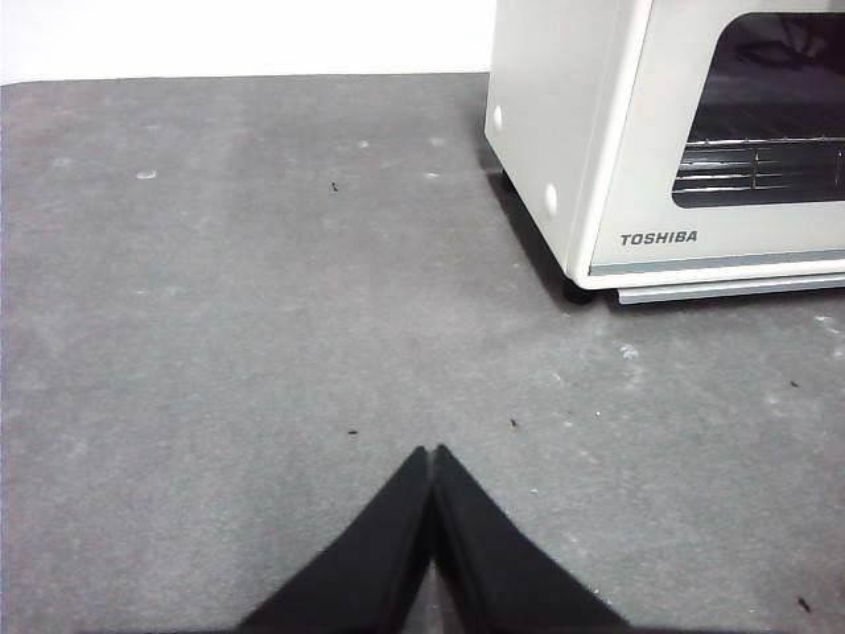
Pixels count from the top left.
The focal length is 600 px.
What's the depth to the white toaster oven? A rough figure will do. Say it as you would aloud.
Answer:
twenty-seven centimetres
